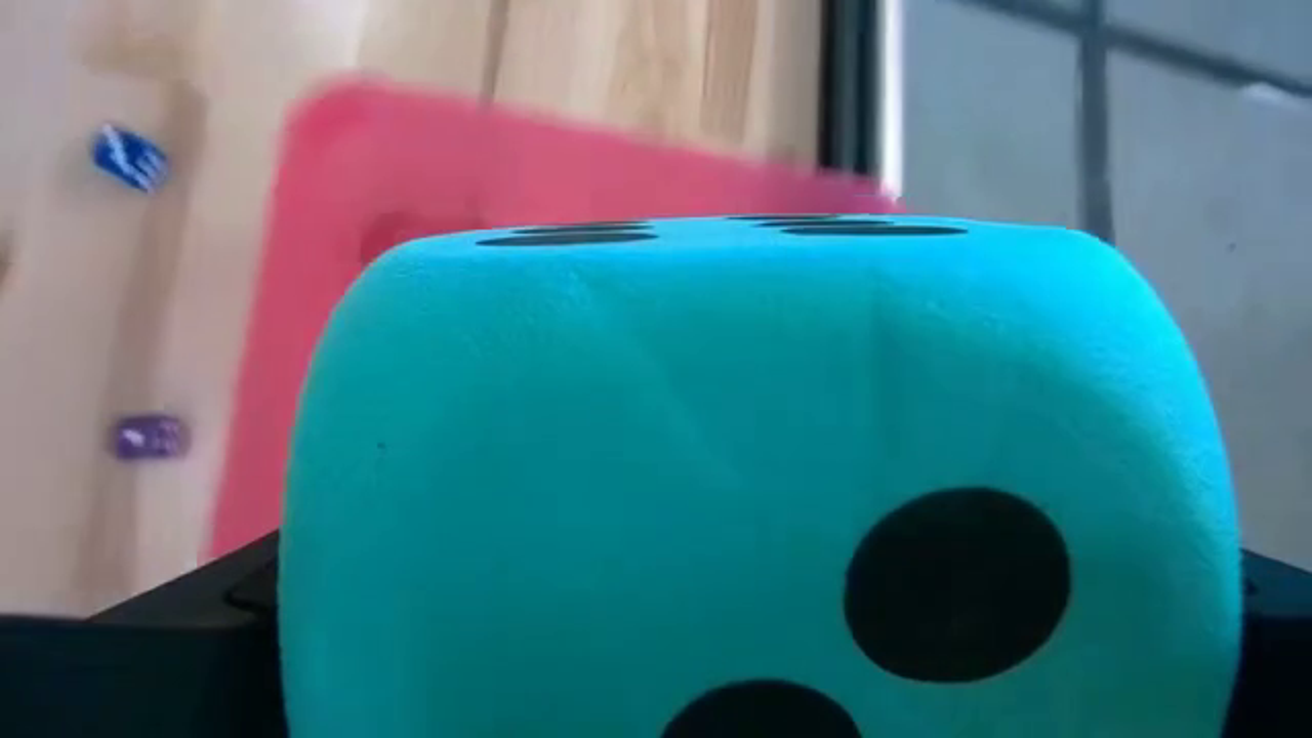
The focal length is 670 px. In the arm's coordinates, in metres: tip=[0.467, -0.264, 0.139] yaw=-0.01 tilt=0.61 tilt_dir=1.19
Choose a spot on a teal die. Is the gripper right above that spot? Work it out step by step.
Teal die: at (763, 474)
Spot straight below the gripper: (716, 482)
Gap right in the image ≈ -0.016 m, after correcting for the viewing angle (in raw pixels, the point is right of the landing spot)
Gap up in the image ≈ -0.001 m
Image right, in the arm's axes = (cos(yaw), sin(yaw)) = (cos(-0.01), sin(-0.01)) = (1.000, -0.010)
Image up, in the arm's axes = (-sin(yaw), cos(yaw)) = (0.010, 1.000)
Move = gap right · image right + gap up · image up = -0.016 · (1.000, -0.010) + (-0.001) · (0.010, 1.000) = (-0.016, -0.001) m
Goal = tip + move = (0.467, -0.264) + (-0.016, -0.001) = (0.451, -0.265) m
Distance to move = √((-0.016)² + (-0.001)²) = 0.016 m
Lined up (within 0.02 m)? 0.016 < 0.02, so yes
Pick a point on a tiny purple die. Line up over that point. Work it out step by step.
Tiny purple die: at (148, 433)
Spot straight below the gripper: (716, 482)
Gap right in the image ≈ -0.134 m
Gap up in the image ≈ 0.016 m
Image right, in the arm's axes = (cos(yaw), sin(yaw)) = (cos(-0.01), sin(-0.01)) = (1.000, -0.010)
Image up, in the arm's axes = (-sin(yaw), cos(yaw)) = (0.010, 1.000)
Move = gap right · image right + gap up · image up = -0.134 · (1.000, -0.010) + 0.016 · (0.010, 1.000) = (-0.134, 0.017) m
Goal = tip + move = (0.467, -0.264) + (-0.134, 0.017) = (0.333, -0.247) m
Distance to move = √((-0.134)² + 0.017²) = 0.135 m
Already lined up (within 0.02 m)? 0.135 ≥ 0.02, so no
